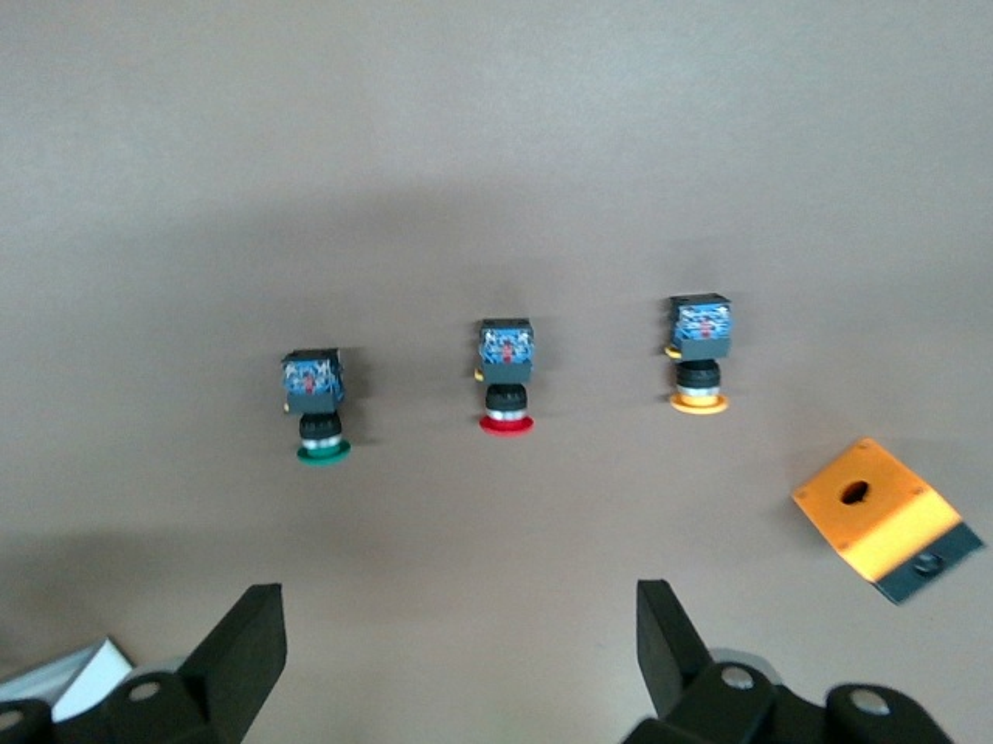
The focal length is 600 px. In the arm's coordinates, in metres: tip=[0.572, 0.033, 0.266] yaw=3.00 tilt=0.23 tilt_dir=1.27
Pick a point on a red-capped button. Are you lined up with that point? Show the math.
Red-capped button: at (505, 380)
Going straight down, the gripper lands at: (492, 338)
Offset right in the image ≈ 0.008 m
Offset up in the image ≈ -0.028 m
Image right, in the arm's axes = (cos(yaw), sin(yaw)) = (cos(3.00), sin(3.00)) = (-0.990, 0.141)
Image up, in the arm's axes = (-sin(yaw), cos(yaw)) = (-0.141, -0.990)
Move = offset right × image right + offset up × image up = 0.008 × (-0.990, 0.141) + (-0.028) × (-0.141, -0.990) = (-0.004, 0.029) m
Target = tip + move = (0.572, 0.033) + (-0.004, 0.029) = (0.568, 0.062) m
Length of the move = √((-0.004)² + 0.029²) = 0.029 m
Lined up (within 0.02 m)? 0.029 ≥ 0.02, so no
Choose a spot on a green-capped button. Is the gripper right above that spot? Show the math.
Green-capped button: at (320, 408)
Going straight down, the gripper lands at: (492, 338)
Offset right in the image ≈ -0.119 m
Offset up in the image ≈ -0.047 m
Image right, in the arm's axes = (cos(yaw), sin(yaw)) = (cos(3.00), sin(3.00)) = (-0.990, 0.141)
Image up, in the arm's axes = (-sin(yaw), cos(yaw)) = (-0.141, -0.990)
Move = offset right × image right + offset up × image up = -0.119 × (-0.990, 0.141) + (-0.047) × (-0.141, -0.990) = (0.124, 0.030) m
Target = tip + move = (0.572, 0.033) + (0.124, 0.030) = (0.696, 0.063) m
Length of the move = √(0.124² + 0.030²) = 0.128 m
Lined up (within 0.02 m)? 0.128 ≥ 0.02, so no
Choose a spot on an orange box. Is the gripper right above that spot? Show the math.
Orange box: at (885, 520)
Going straight down, the gripper lands at: (492, 338)
Offset right in the image ≈ 0.256 m
Offset up in the image ≈ -0.112 m
Image right, in the arm's axes = (cos(yaw), sin(yaw)) = (cos(3.00), sin(3.00)) = (-0.990, 0.141)
Image up, in the arm's axes = (-sin(yaw), cos(yaw)) = (-0.141, -0.990)
Move = offset right × image right + offset up × image up = 0.256 × (-0.990, 0.141) + (-0.112) × (-0.141, -0.990) = (-0.238, 0.147) m
Target = tip + move = (0.572, 0.033) + (-0.238, 0.147) = (0.334, 0.180) m
Length of the move = √((-0.238)² + 0.147²) = 0.280 m
Lined up (within 0.02 m)? 0.280 ≥ 0.02, so no
